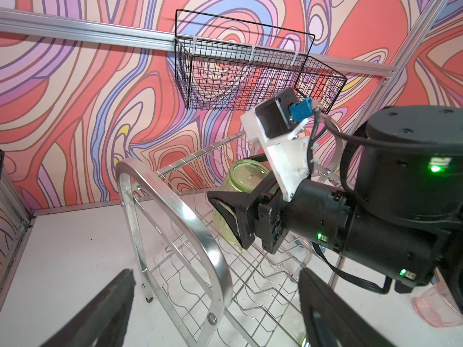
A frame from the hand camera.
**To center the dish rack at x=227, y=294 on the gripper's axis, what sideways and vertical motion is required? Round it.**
1 cm right and 5 cm down.

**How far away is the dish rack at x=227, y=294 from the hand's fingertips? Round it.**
6 cm.

